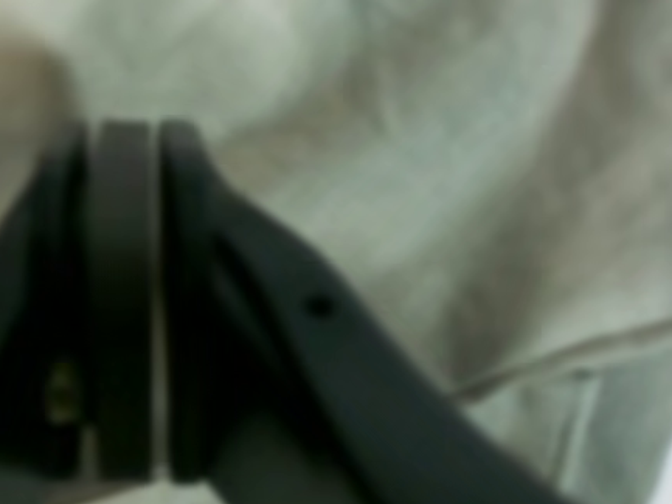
Is the spot at pixel (118, 295) farther from the camera than the spot at pixel (430, 483)?
a. Yes
b. No

a

From this vantage point, how far off is the spot at pixel (382, 466)?
a. 124 millimeters
b. 35 millimeters
c. 66 millimeters

c

Find the distance between the spot at pixel (281, 275) and the camera.
a. 87 millimeters
b. 50 millimeters

a

For this image, determine the depth of the spot at pixel (334, 455).
a. 43 millimeters
b. 69 millimeters

b

Is the spot at pixel (405, 390) more than 40 millimeters from where the picture was taken?
a. No
b. Yes

b

What's the distance from my viewpoint to the spot at pixel (263, 410)?
a. 208 millimeters
b. 83 millimeters
c. 52 millimeters
d. 131 millimeters

b

